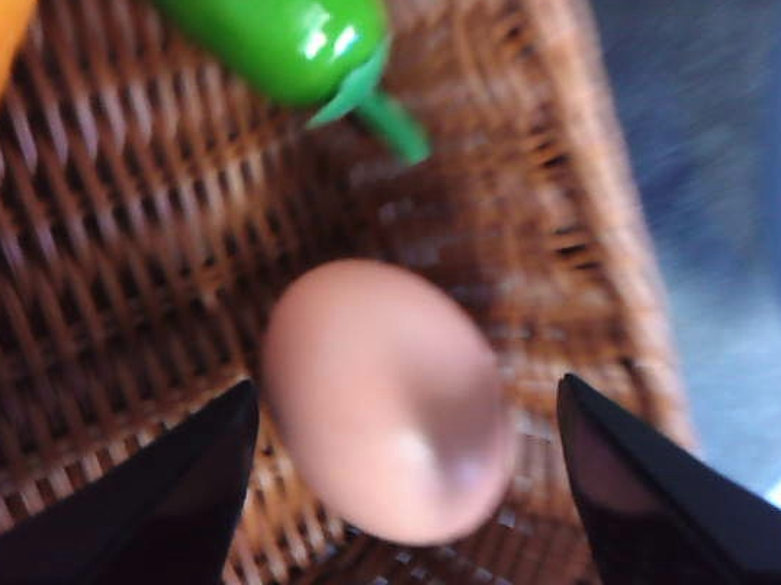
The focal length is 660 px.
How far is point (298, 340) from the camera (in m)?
0.124
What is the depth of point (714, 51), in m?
0.247
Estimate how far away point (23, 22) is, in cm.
9.8
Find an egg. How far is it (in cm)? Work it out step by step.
Location: (381, 381)
Edges: (332, 263), (448, 540)
Size in the image = sqrt((448 - 332)^2 + (540 - 263)^2) = 300 px
Actual size ≈ 5.8 cm
Depth = focal length * actual size / size in the image = 660 * 5.8 / 300 = 12.8 cm
